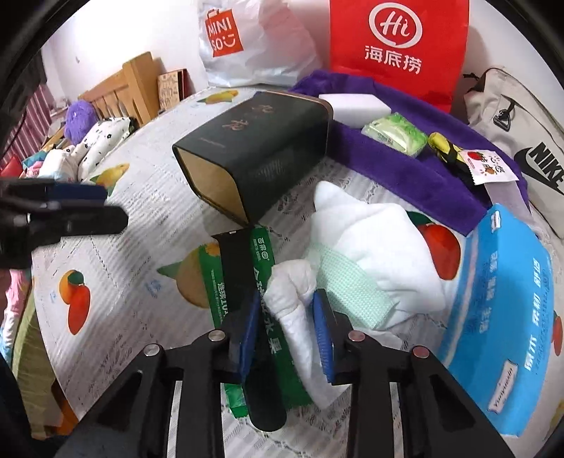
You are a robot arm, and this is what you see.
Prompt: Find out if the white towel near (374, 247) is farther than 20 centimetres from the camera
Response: no

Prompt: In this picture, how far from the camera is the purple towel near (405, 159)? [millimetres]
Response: 155 millimetres

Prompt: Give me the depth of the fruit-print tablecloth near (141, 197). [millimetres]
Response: 200 millimetres

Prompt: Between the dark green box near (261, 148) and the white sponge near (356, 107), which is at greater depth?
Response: the white sponge

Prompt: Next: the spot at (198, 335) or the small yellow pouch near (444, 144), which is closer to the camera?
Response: the spot at (198, 335)

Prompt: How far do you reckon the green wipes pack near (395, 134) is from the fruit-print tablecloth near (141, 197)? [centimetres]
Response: 28.0 centimetres

